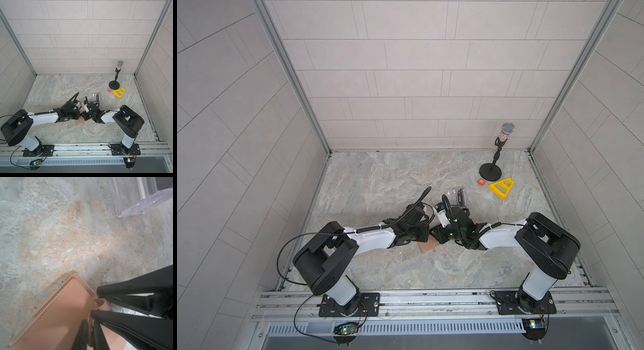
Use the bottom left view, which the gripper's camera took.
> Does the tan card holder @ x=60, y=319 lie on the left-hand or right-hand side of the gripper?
Confirmed: left.
